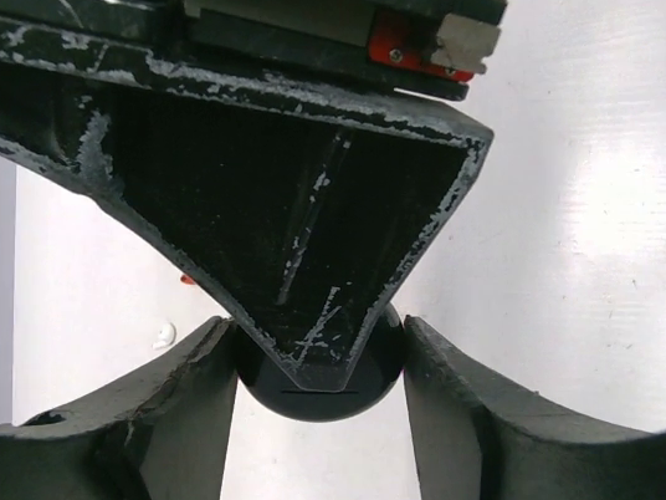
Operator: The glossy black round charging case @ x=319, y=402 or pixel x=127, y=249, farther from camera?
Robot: Pixel x=127, y=249 is the farther one.
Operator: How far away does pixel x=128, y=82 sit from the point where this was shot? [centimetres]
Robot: Roughly 6.3 centimetres.
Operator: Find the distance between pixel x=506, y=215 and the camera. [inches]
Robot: 11.9 inches from the camera.
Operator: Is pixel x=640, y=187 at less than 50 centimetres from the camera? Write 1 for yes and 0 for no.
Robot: 1
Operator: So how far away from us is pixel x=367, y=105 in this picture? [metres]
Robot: It's roughly 0.072 metres from the lens.
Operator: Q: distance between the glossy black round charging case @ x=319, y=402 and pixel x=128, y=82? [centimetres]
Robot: It comes to 10.2 centimetres.
